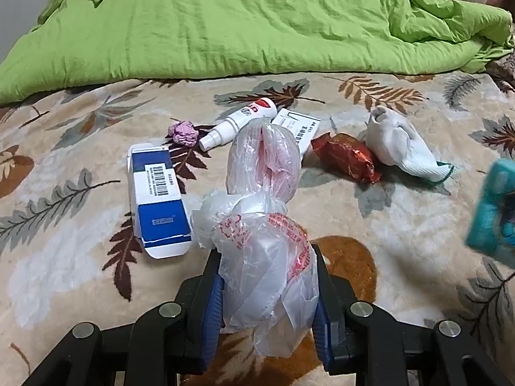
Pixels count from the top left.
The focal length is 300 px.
### After swapping the white glove at (402, 148) with the pink paper wad at (184, 132), is the white glove at (402, 148) on the left or right side of the pink paper wad at (184, 132), as seen by the camera?
Left

### If the robot grabbed at the view's centre and missed the red wrapper at (347, 157), on which side of the red wrapper at (347, 157) did that attempt land, right or left?
Left

### Would the left arm have the shorter reach to the white glove at (402, 148), if arms stood at the photo's left and right edges?
No

### To carry something from the pink paper wad at (184, 132) over to the red wrapper at (347, 157), which direction in the camera image does the arm travel, left or right?
Right

